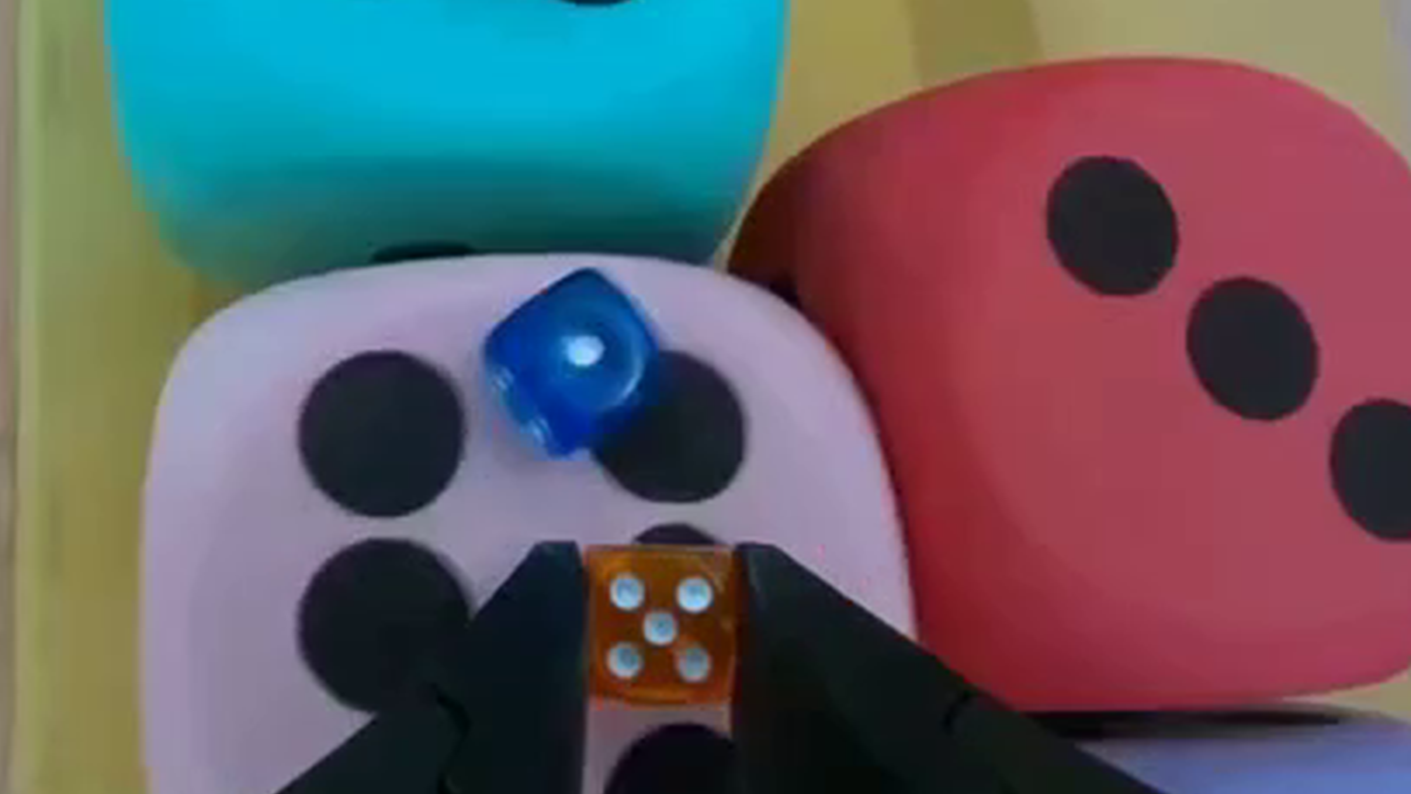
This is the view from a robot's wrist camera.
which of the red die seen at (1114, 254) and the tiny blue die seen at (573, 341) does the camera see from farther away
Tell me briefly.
The red die is the more distant one.
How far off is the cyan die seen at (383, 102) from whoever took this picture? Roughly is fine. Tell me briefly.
Roughly 12 cm.
